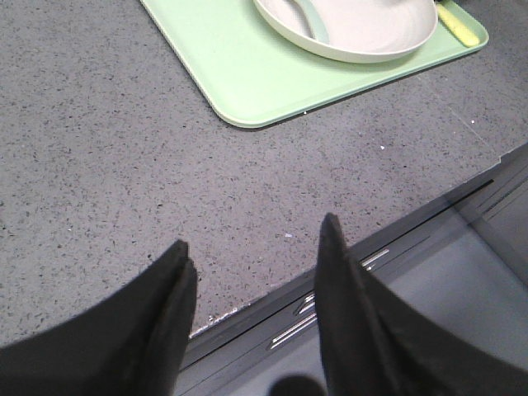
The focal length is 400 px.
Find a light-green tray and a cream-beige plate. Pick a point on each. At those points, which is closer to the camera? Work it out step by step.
Light-green tray: pixel (256, 77), depth: about 40.3 cm
Cream-beige plate: pixel (367, 30), depth: about 47.8 cm
Depths: 40.3 < 47.8
Closer: light-green tray
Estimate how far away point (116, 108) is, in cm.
35.6
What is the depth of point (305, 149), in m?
0.366
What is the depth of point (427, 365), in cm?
6.4
